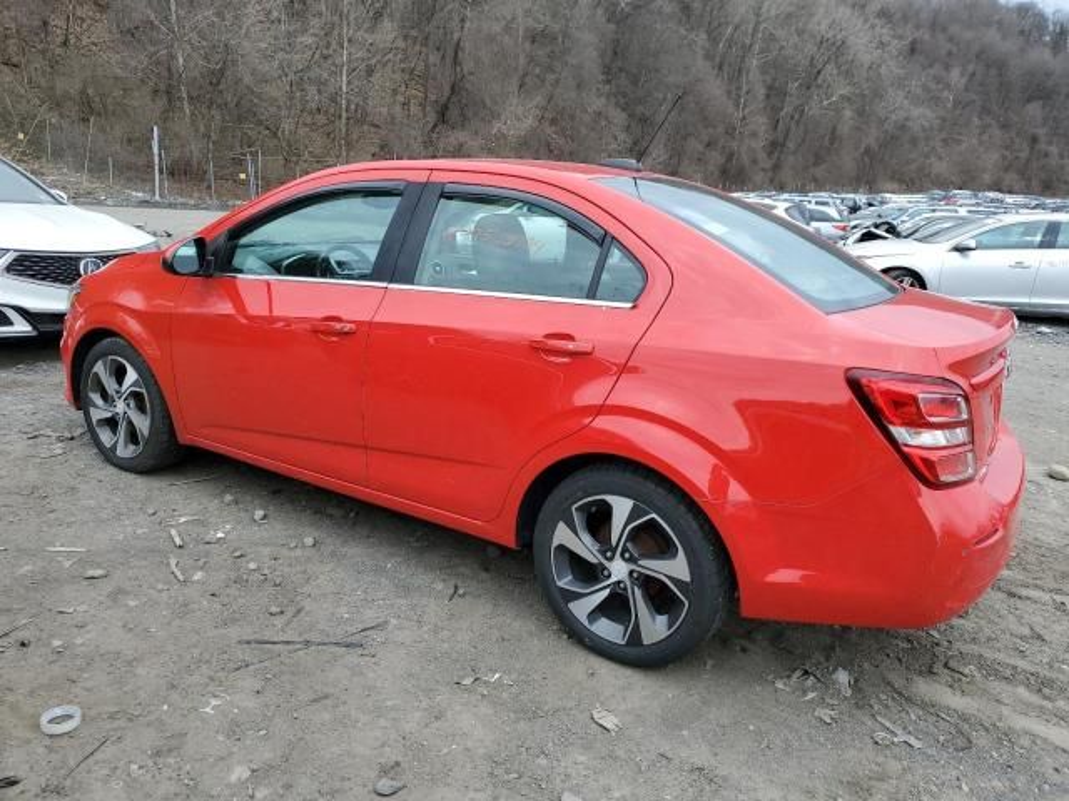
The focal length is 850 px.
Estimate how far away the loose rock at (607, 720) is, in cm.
255.5
